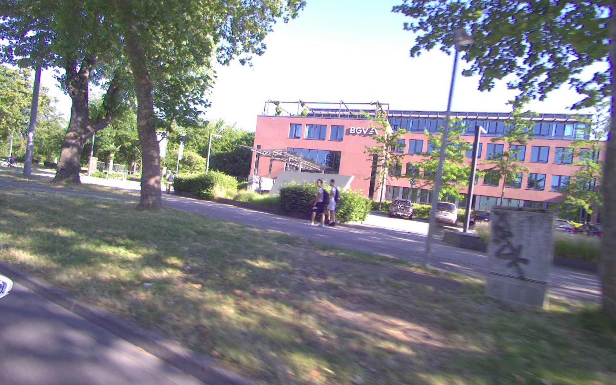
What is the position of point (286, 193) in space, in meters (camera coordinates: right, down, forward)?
(-1.14, -0.35, 15.45)

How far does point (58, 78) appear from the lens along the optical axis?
17127 mm

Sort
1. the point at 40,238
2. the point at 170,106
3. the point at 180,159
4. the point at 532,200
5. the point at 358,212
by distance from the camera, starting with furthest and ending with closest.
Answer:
the point at 532,200
the point at 180,159
the point at 358,212
the point at 170,106
the point at 40,238

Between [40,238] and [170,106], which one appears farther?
[170,106]

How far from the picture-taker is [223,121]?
222 ft

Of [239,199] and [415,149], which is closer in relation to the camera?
[239,199]

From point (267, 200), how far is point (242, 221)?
5.36m

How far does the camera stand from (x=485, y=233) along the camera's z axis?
1041 centimetres

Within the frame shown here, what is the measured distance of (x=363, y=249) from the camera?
8.17m

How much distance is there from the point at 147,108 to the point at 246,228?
16.2ft

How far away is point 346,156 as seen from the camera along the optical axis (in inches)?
1872

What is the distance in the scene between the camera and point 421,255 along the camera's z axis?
834 centimetres

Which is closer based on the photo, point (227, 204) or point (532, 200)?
point (227, 204)

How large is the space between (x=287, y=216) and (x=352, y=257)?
8925 millimetres

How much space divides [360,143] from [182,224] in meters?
40.6

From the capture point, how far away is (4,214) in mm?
7953

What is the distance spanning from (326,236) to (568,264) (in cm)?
698

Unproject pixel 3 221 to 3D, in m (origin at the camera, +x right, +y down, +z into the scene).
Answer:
(-6.87, 0.43, 7.10)

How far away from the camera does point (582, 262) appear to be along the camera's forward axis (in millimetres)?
8902

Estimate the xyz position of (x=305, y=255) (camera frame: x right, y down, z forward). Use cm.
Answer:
(-9, 114, 695)

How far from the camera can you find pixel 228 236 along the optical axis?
25.3ft

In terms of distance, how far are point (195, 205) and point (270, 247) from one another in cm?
978

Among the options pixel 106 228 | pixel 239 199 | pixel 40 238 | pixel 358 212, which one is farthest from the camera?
pixel 239 199
